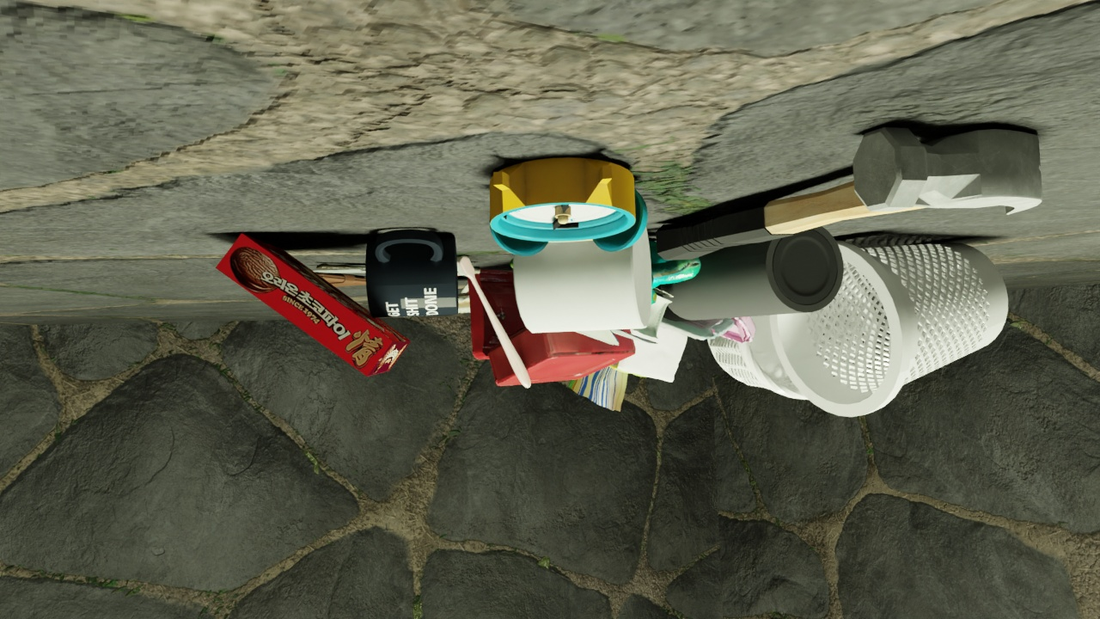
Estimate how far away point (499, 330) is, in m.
0.905
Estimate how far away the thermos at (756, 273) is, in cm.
81.2
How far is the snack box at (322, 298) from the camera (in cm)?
71.3
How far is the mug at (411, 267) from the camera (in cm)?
70.1
